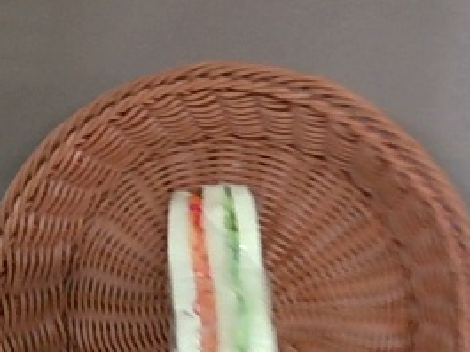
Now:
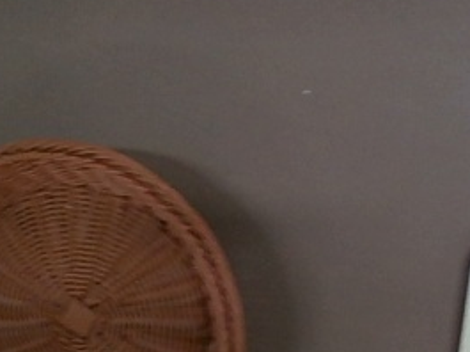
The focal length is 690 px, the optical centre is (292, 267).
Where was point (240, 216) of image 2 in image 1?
[461, 193]
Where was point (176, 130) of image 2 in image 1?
[390, 77]
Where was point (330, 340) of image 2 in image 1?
out of view
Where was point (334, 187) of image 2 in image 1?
out of view
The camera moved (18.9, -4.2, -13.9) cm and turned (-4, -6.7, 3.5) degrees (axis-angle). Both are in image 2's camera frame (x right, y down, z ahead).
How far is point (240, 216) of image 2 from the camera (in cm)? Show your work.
Same point in image 1: (461, 193)
Lens distortion: small
With the camera's turn undone = (461, 193) rotated by (4, 6.7, -3.5) degrees = (545, 127)
Disparity in x = 545 − 240 = 305 px
Pixels from centre = 545 − 292 = 253 px
Depth = (focal length × move right − pixels from centre × move ahead) / disparity = (690 × 18.9 − 253 × (-13.9)) / 305 = (13041 − (-3516.7)) / 305 = 16557.7 / 305 = 54.3 cm
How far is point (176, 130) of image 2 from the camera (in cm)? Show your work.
Same point in image 1: (390, 77)
Lens distortion: small
With the camera's turn undone = (390, 77) rotated by (4, 6.7, -3.5) degrees = (463, 10)
Disparity in x = 463 − 176 = 287 px
Pixels from centre = 463 − 292 = 171 px
Depth = (focal length × move right − pixels from centre × move ahead) / disparity = (690 × 18.9 − 171 × (-13.9)) / 287 = (13041 − (-2376.9)) / 287 = 15417.9 / 287 = 53.7 cm
